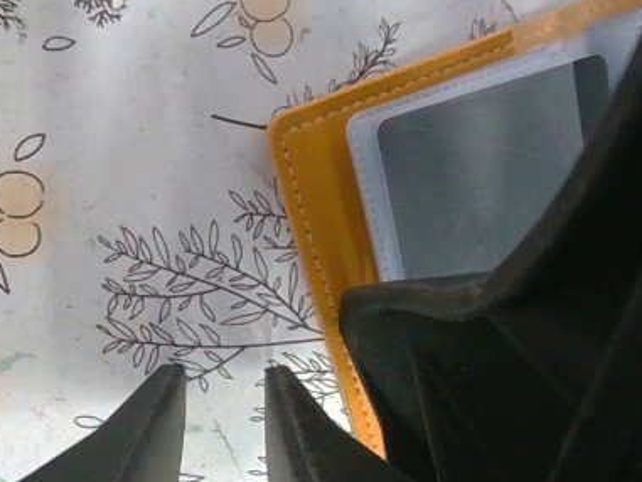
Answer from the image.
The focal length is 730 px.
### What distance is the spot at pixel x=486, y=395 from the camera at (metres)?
0.10

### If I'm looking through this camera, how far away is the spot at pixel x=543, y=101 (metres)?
0.15

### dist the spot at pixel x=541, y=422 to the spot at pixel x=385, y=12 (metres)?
0.09

